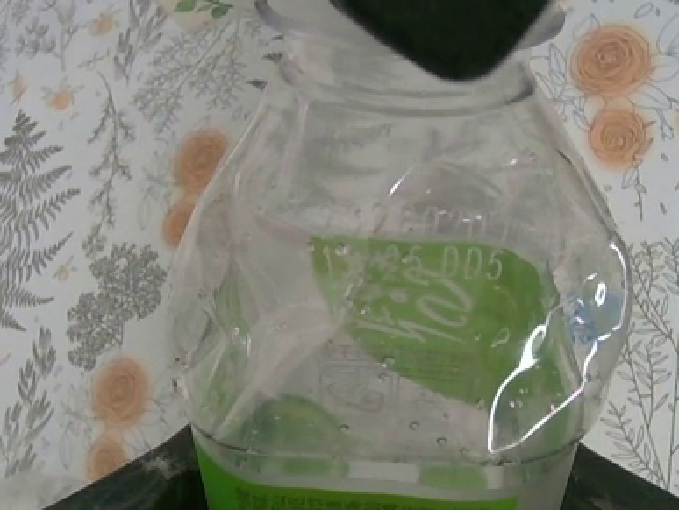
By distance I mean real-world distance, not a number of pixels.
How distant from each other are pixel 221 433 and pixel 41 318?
1.332 feet

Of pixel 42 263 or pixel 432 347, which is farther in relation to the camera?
pixel 42 263

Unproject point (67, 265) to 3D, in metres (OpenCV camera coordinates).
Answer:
(-0.173, 0.007, 0.448)

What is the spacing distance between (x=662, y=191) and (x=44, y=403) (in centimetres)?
37.2

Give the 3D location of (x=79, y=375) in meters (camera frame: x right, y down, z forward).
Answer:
(-0.158, 0.074, 0.421)

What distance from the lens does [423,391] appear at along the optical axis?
75 millimetres

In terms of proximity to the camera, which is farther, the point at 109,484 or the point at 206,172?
the point at 206,172

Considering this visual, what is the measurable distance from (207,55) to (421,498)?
16.34 inches

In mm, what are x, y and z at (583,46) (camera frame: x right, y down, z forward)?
(126, -107, 357)

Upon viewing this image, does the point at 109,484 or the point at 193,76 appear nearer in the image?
the point at 109,484

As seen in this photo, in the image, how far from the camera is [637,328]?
309 millimetres

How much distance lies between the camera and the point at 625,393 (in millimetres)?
304

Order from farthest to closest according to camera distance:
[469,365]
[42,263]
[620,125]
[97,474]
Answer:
1. [42,263]
2. [97,474]
3. [620,125]
4. [469,365]

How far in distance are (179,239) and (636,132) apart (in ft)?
0.849

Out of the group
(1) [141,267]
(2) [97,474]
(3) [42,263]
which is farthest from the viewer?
(3) [42,263]

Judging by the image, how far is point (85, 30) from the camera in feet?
1.634

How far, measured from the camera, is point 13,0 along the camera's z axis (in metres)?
0.534

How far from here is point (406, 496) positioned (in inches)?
2.98

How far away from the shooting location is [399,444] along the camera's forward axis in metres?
0.075

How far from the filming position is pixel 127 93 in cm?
46.8

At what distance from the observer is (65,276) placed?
1.462 ft

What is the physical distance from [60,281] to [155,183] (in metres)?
0.089

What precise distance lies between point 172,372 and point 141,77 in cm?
19.8
